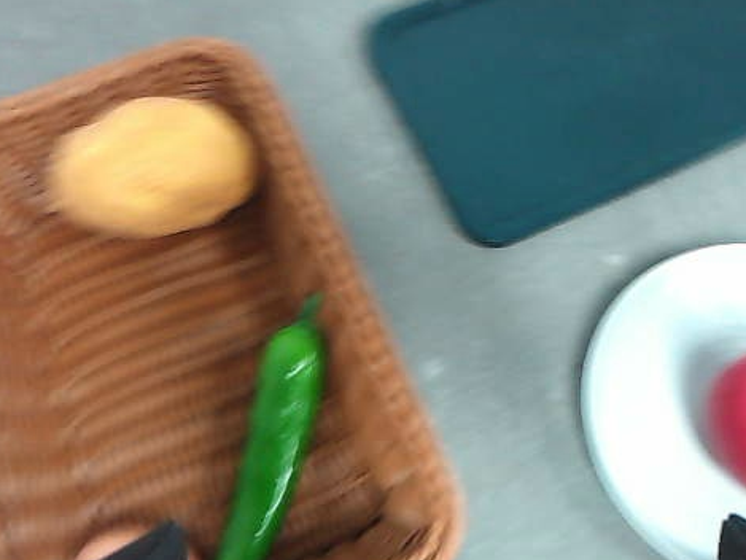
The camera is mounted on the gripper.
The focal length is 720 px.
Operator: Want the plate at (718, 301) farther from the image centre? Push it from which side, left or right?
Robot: left
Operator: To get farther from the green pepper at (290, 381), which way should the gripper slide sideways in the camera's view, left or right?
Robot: right
